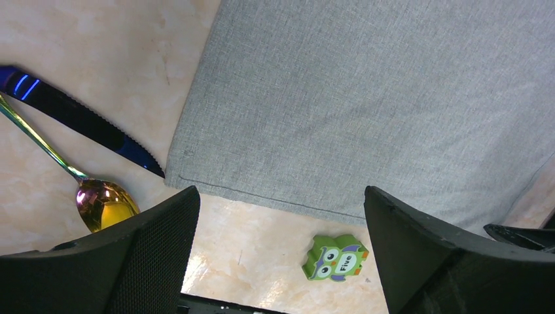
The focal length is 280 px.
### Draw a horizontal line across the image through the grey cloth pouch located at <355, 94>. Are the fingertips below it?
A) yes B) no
A

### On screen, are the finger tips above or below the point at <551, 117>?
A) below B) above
A

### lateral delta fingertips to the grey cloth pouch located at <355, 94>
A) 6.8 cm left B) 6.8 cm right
B

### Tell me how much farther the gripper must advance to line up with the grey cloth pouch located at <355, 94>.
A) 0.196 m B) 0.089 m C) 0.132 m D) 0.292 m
C

